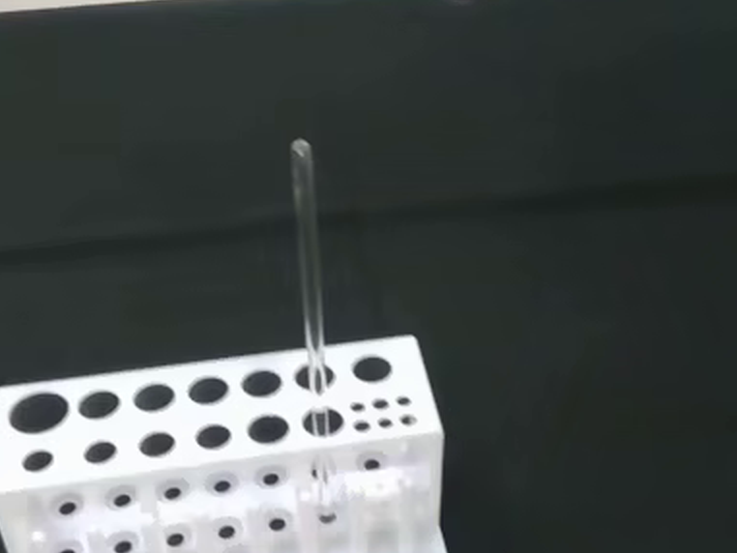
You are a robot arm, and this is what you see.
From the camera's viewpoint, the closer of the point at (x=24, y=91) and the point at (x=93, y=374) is the point at (x=93, y=374).
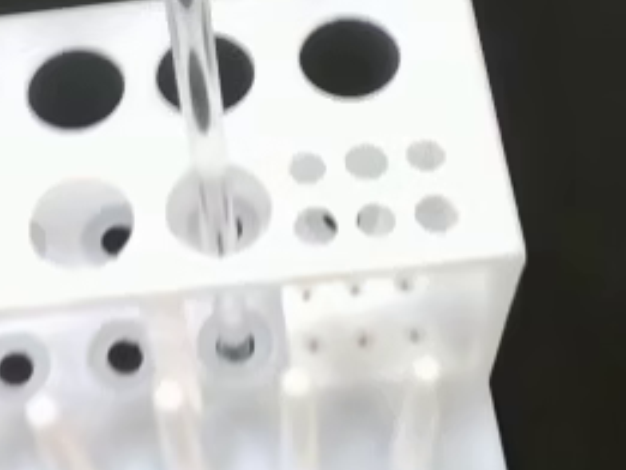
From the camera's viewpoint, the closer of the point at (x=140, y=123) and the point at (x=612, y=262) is the point at (x=140, y=123).
